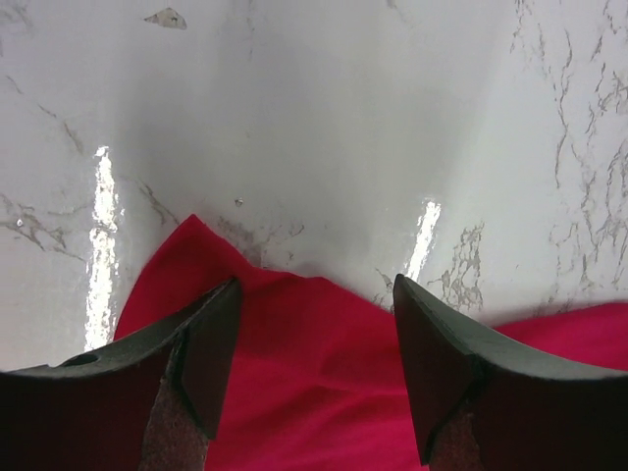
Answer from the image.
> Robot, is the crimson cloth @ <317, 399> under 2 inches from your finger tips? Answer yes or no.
No
